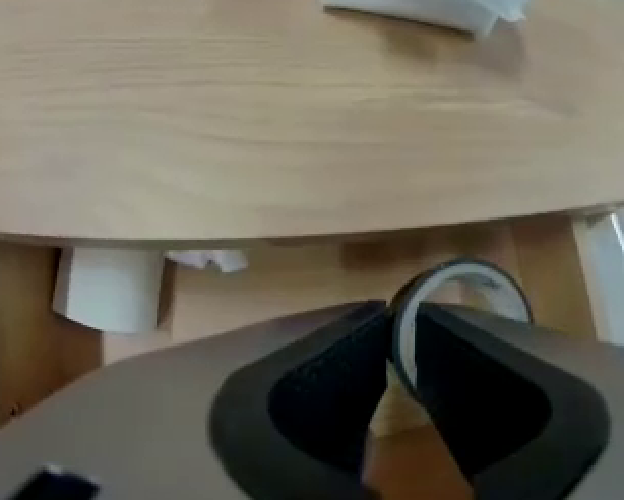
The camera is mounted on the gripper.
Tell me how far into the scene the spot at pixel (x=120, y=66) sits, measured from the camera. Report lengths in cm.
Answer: 10.5 cm
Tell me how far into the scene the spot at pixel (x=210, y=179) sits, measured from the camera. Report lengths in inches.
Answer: 3.8 in
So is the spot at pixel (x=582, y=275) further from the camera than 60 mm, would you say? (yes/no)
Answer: Yes
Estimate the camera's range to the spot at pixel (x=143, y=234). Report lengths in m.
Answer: 0.091 m
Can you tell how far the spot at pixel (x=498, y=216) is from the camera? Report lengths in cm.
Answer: 10.0 cm
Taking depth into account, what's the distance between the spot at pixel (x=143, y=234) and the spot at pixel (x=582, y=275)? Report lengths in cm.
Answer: 21.8 cm
